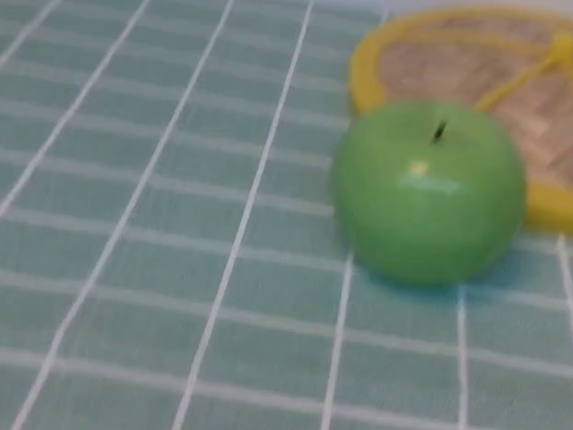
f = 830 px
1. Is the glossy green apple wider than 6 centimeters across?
Yes
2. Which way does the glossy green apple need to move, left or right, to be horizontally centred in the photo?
Left
